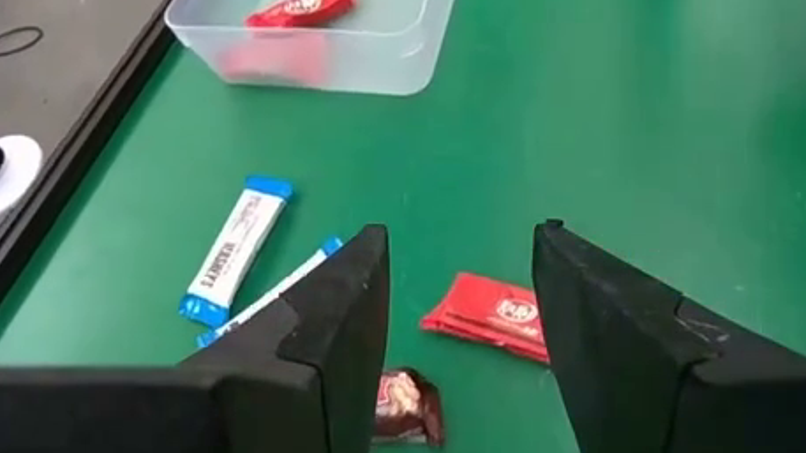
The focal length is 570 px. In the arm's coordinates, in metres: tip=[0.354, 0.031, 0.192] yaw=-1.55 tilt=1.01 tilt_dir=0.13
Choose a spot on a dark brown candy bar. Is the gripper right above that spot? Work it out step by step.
Dark brown candy bar: pixel (408, 408)
Spot straight below the gripper: (508, 437)
Gap right in the picture: about -0.043 m
Gap up in the picture: about 0.012 m
Picture right, in the arm's axes = (cos(yaw), sin(yaw)) = (cos(-1.55), sin(-1.55)) = (0.021, -1.000)
Picture up, in the arm's axes = (-sin(yaw), cos(yaw)) = (1.000, 0.021)
Move = gap right * picture right + gap up * picture up = -0.043 * (0.021, -1.000) + 0.012 * (1.000, 0.021) = (0.011, 0.043) m
New position = tip + move = (0.354, 0.031) + (0.011, 0.043) = (0.365, 0.074) m
Length of the move = sqrt(0.011^2 + 0.043^2) = 0.044 m
Lined up (within 0.02 m)? 0.044 >= 0.02, so no
